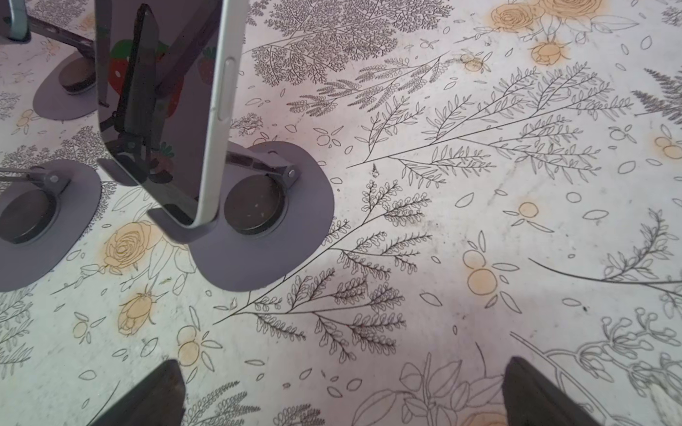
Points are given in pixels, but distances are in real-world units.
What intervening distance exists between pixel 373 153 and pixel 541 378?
0.131 metres

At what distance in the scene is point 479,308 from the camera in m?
0.147

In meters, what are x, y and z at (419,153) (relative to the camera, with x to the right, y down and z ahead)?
(0.045, -0.032, 0.185)

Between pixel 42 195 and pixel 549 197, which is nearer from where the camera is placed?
pixel 549 197

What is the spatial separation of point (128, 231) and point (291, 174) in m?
0.102

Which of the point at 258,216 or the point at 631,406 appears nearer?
the point at 631,406

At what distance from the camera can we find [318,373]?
147 mm

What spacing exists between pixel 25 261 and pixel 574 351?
28.7 centimetres

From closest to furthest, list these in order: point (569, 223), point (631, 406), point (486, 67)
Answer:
point (631, 406) < point (569, 223) < point (486, 67)

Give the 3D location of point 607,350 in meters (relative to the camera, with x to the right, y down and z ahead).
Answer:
(0.105, 0.050, 0.133)

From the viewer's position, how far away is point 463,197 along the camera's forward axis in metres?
0.170

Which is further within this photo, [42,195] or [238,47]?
[42,195]

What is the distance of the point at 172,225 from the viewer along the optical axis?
0.393 feet

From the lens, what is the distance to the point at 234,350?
15.7cm

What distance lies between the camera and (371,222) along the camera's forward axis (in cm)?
17.2

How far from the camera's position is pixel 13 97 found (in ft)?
0.889

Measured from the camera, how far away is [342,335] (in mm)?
152

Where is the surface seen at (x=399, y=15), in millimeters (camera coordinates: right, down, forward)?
(44, -139, 238)

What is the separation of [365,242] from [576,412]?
105 millimetres

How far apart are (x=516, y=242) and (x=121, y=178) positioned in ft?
0.569

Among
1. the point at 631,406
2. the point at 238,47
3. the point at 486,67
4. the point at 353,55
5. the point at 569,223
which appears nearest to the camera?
the point at 238,47

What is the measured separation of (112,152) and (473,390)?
0.172 m

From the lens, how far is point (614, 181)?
0.524 ft
